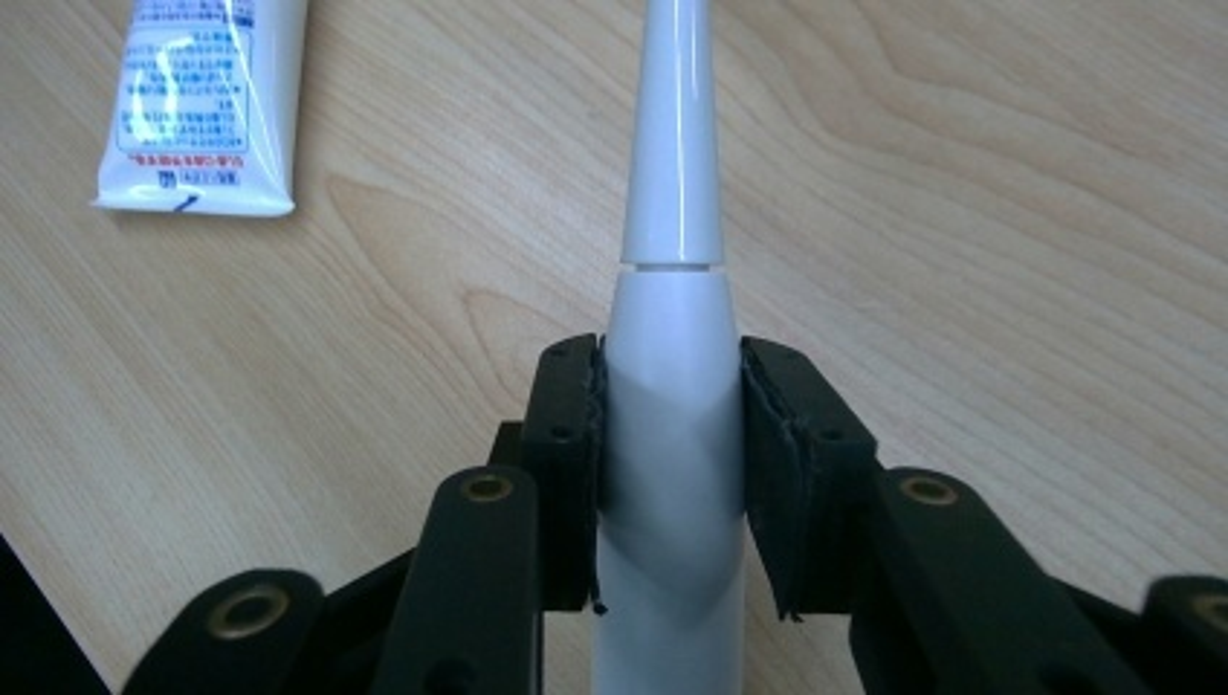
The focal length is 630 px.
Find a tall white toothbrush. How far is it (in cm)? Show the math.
Location: (667, 650)
Endpoints: (607, 346), (737, 350)
Span in pixels = sqrt((737 - 607)**2 + (350 - 346)**2) = 130 px
Real span ~ 1.9 cm
Depth = focal length * real span / span in pixels = 630 * 1.9 / 130 = 9.2 cm
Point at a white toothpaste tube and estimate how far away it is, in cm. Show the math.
Location: (198, 157)
Endpoints: (117, 99), (297, 110)
Span in pixels = sqrt((297 - 117)**2 + (110 - 99)**2) = 180 px
Real span ~ 4.9 cm
Depth = focal length * real span / span in pixels = 630 * 4.9 / 180 = 17.1 cm
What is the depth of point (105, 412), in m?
0.171
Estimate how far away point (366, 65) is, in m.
0.185
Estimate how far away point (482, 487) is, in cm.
7.2
